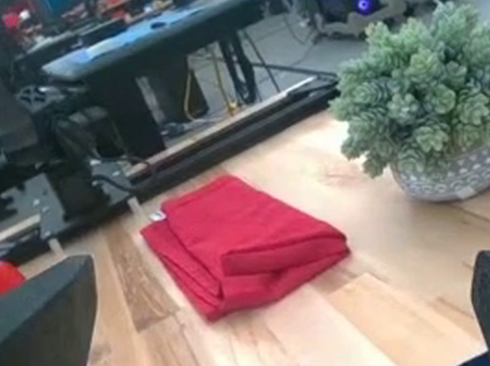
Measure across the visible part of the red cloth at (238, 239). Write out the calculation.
Physical size ~ 12.4 cm
Endpoints: (175, 280), (290, 207)
Apparent size = sqrt((290 - 175)**2 + (280 - 207)**2) = 136 px
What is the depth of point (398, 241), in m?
0.457
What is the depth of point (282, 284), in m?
0.454
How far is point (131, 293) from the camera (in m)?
0.553
